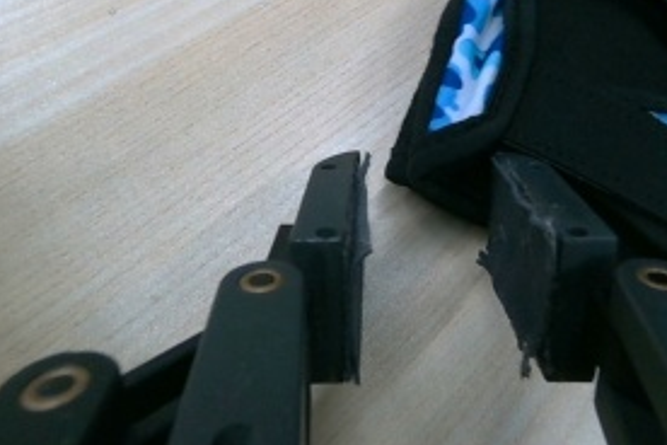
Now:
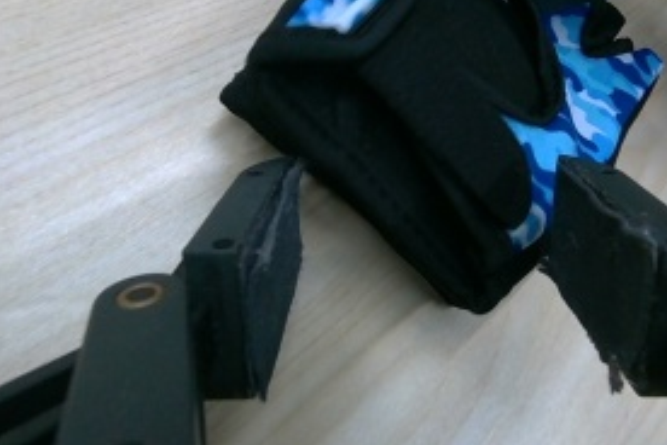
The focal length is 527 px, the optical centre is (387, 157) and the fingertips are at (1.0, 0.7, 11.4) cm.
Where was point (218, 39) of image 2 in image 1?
[377, 92]
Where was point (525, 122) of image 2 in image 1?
out of view
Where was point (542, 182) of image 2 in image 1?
out of view
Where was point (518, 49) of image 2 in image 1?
[649, 37]
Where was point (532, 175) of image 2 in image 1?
out of view
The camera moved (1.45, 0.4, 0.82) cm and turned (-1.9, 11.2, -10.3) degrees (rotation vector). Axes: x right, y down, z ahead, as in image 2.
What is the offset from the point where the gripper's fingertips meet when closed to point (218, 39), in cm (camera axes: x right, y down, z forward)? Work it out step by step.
Match in image 1: (377, 92)
Lens distortion: small
With the camera's turn undone = (377, 92) rotated by (1.9, -11.2, 10.3) degrees = (286, 62)
Parallax in x = 286 - 218 = 68 px
Pixels from centre = 286 - 387 = -101 px
Depth = (focal length * move right - pixels from centre * move ahead) / parallax = (527 * 1.45 - (-101) * 0.82) / 68 = (764.15 - (-82.82)) / 68 = 846.97 / 68 = 12.5 cm
Right of the camera = (x - centre x) * depth / focal length = (218 - 387) * 12.5 / 527 = -4.0 cm
Down from the camera = (y - centre y) * depth / focal length = (39 - 157) * 12.5 / 527 = -2.8 cm
From the fingertips = (right, down, depth) - fingertips = (-4.0, -2.8, 12.5) - (1.0, 0.7, 11.4) = (-5.0, -3.5, 1.1) cm
Would closing now pinch that exact spot? no
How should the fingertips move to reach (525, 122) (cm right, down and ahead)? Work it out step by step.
Match in image 1: out of view, so can't triangulate
Depth ~ 12.7 cm
Right of the camera = (x - centre x) * depth / focal length = (525 - 387) * 12.7 / 527 = 3.3 cm
Down from the camera = (y - centre y) * depth / focal length = (122 - 157) * 12.7 / 527 = -0.8 cm
From the fingertips = (right, down, depth) - fingertips = (3.3, -0.8, 12.7) - (1.0, 0.7, 11.4) = (2.3, -1.5, 1.3) cm
Would closing now pinch that exact spot? no
